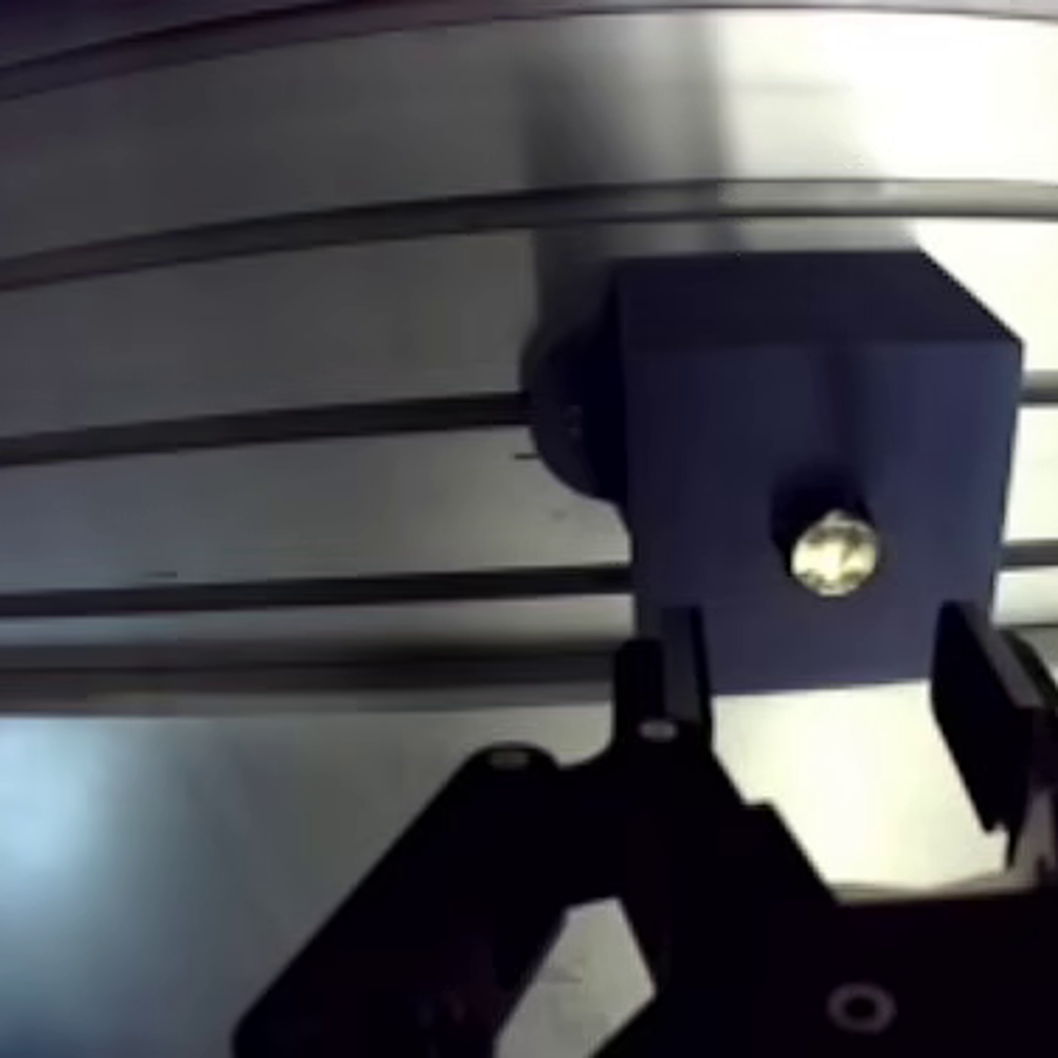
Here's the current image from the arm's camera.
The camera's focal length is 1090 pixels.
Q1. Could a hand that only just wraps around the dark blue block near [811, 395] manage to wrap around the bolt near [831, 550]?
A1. yes

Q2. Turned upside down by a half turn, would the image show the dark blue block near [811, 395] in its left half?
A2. yes

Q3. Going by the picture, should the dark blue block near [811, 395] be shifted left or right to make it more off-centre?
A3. right

